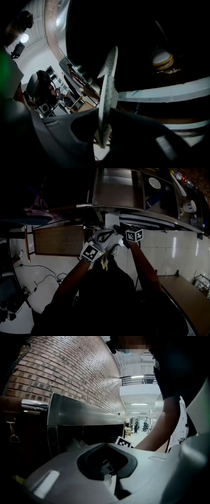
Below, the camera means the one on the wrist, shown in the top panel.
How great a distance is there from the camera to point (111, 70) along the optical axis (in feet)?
0.34

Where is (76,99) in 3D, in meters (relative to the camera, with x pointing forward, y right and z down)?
(2.555, -1.720, 0.920)

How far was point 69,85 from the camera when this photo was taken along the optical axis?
0.87 meters

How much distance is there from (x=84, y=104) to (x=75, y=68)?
80.8 cm

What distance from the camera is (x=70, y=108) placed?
72.0cm

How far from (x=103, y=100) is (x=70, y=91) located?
10.182ft

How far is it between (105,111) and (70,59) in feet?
0.71

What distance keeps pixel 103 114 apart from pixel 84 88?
204 millimetres

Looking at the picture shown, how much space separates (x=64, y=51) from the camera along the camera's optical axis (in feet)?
0.42

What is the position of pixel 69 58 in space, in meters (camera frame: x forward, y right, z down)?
(0.155, -0.141, -0.101)

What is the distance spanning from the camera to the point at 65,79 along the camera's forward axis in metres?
0.85

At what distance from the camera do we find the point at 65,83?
2.36 m

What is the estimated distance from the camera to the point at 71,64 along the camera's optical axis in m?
0.17

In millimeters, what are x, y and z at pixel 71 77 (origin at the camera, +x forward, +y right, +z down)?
(497, -394, -70)

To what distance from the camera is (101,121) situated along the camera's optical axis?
8.0 centimetres

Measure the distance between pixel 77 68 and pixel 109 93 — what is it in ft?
0.53

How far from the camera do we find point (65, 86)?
2.39 meters

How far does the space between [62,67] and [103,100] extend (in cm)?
70.0
